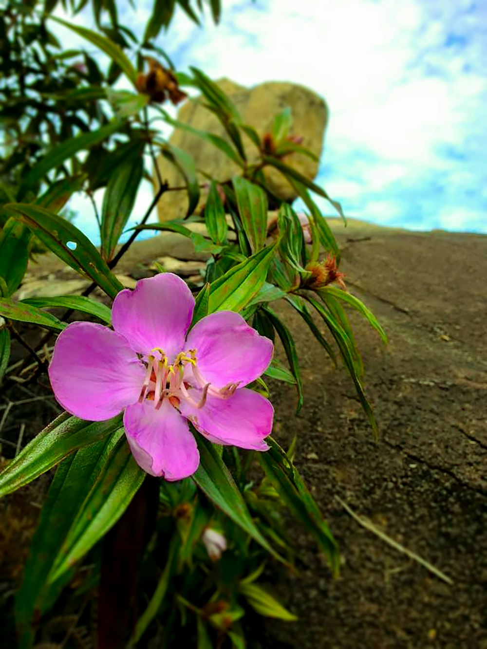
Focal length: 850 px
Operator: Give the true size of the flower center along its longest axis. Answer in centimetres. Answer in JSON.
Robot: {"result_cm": 2.9}
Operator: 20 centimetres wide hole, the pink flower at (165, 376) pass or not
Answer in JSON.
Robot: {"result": true}
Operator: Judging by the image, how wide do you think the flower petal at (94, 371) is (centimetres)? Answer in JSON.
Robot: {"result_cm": 2.9}
